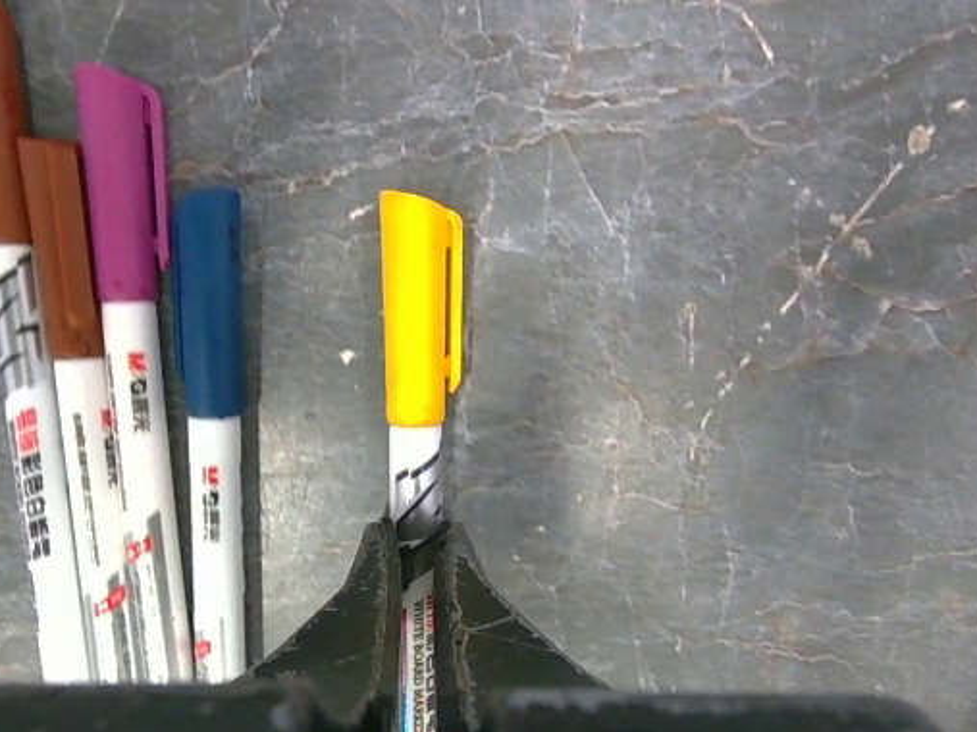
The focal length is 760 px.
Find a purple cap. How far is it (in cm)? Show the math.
Location: (116, 106)
Edges: (115, 71), (141, 299)
Span in pixels = √((141 - 115)² + (299 - 71)²) = 229 px
Physical span ≈ 3.9 cm
Distance from the camera = focal length × physical span / span in pixels = 760 × 3.9 / 229 = 12.9 cm
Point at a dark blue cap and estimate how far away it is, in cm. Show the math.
Location: (207, 212)
Edges: (205, 189), (212, 417)
Span in pixels = √((212 - 205)² + (417 - 189)²) = 228 px
Physical span ≈ 4.1 cm
Distance from the camera = focal length × physical span / span in pixels = 760 × 4.1 / 228 = 13.7 cm
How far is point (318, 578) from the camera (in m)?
0.156
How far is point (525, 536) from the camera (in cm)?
15.1
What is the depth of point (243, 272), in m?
0.145
